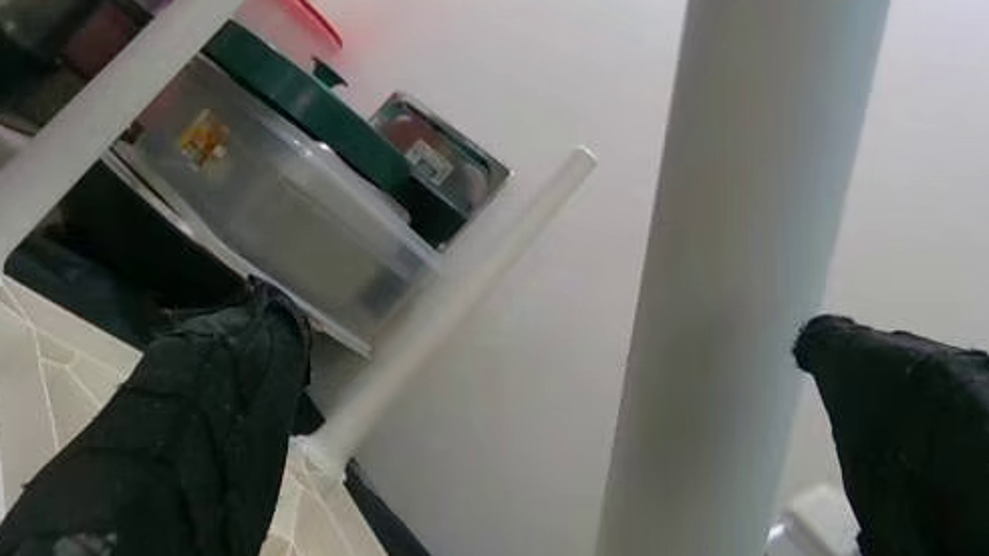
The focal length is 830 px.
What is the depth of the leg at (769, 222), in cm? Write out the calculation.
Actual size ≈ 2.4 cm
Edges: (656, 200), (836, 236)
Apparent size = √((836 − 656)² + (236 − 200)²) = 184 px
Depth = focal length × actual size ÷ apparent size = 830 × 2.4 ÷ 184 = 10.8 cm
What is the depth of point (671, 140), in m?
0.113
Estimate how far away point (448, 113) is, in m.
1.131
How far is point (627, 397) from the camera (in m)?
0.118
